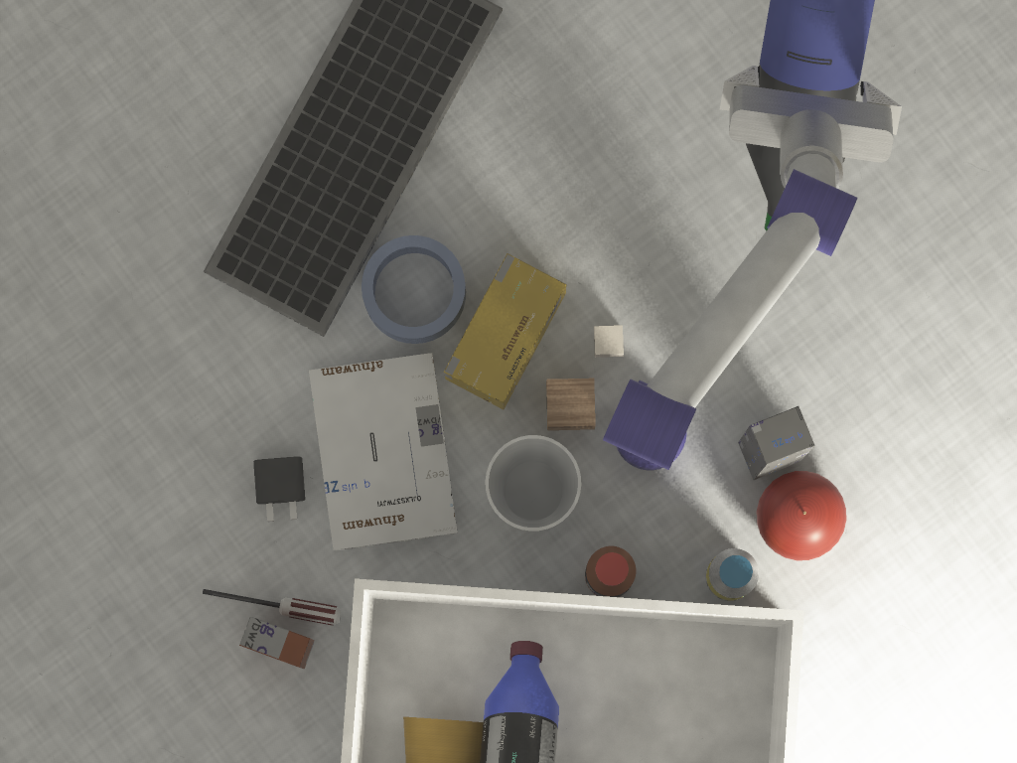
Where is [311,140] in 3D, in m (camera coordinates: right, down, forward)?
(-0.188, -0.229, 3.639)

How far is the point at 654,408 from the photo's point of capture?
9.562ft

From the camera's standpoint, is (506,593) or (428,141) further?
(428,141)

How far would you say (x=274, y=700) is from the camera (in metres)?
3.61

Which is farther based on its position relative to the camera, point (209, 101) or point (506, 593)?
point (209, 101)

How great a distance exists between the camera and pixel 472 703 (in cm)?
360.2

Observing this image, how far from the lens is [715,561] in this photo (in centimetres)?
353.1

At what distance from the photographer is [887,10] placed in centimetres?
366.4

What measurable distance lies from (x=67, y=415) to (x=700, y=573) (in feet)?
2.03

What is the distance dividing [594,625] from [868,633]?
0.26 metres

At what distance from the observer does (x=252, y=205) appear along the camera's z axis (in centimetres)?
363.3

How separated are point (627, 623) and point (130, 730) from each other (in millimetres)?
479

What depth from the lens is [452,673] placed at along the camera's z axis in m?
3.60

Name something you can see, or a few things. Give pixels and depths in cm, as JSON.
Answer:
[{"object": "bottle", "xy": [732, 574], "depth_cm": 350.1}, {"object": "block", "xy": [608, 341], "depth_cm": 360.9}]

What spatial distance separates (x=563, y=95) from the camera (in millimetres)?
3658

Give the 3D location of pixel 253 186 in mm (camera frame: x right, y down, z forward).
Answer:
(-242, -186, 3638)

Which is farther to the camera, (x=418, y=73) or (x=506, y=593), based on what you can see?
(x=418, y=73)

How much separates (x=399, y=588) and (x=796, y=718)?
1.212 feet
